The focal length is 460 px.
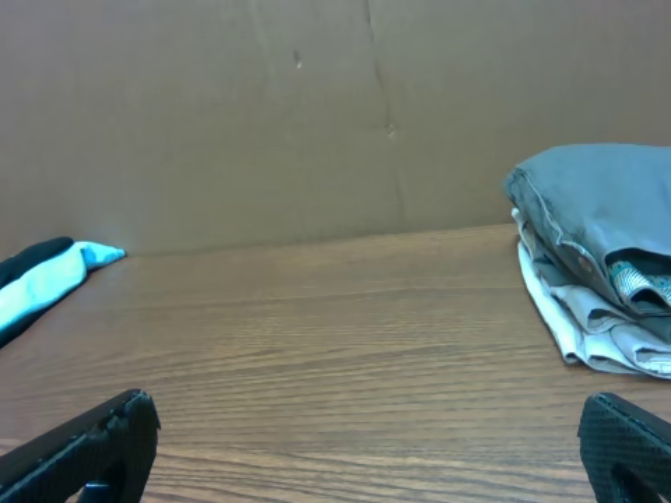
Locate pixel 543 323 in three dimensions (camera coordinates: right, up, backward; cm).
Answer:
(18.8, -6.5, -39.8)

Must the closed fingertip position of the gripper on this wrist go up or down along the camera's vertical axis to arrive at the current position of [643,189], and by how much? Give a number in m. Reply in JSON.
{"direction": "up", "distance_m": 0.088}

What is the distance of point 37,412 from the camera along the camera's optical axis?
447mm

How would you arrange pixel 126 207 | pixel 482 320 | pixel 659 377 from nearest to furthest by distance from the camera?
pixel 659 377 < pixel 482 320 < pixel 126 207

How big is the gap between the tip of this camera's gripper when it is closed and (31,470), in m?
0.057

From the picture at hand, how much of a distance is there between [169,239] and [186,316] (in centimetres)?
23.7

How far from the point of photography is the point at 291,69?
0.584 meters

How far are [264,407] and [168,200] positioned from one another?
1.452ft

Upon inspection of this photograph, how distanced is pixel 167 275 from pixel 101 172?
0.199 meters

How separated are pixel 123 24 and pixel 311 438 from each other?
571 mm

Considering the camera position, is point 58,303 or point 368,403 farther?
point 58,303

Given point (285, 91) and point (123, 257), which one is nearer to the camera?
point (285, 91)

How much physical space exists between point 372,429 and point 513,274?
9.74 inches

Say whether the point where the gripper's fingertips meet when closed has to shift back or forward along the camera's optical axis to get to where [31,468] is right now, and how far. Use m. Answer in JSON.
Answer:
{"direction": "back", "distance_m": 0.030}

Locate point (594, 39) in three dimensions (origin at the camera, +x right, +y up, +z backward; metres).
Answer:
(0.293, 0.239, -0.487)

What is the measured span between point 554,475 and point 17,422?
0.463m

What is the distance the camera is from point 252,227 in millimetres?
707

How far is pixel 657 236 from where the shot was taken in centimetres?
31.1

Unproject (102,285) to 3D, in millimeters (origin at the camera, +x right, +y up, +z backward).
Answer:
(-347, -51, -702)

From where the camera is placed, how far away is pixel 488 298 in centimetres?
45.2

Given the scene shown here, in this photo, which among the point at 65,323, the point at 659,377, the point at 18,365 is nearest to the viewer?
the point at 659,377

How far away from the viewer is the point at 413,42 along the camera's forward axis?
536mm

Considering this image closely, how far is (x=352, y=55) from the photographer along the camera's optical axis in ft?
1.834

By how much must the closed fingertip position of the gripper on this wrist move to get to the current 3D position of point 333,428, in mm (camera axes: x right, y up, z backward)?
(-8, -100, -250)

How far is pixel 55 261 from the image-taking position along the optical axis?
0.723 metres

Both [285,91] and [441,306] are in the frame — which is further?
[285,91]

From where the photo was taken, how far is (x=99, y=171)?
2.374 ft
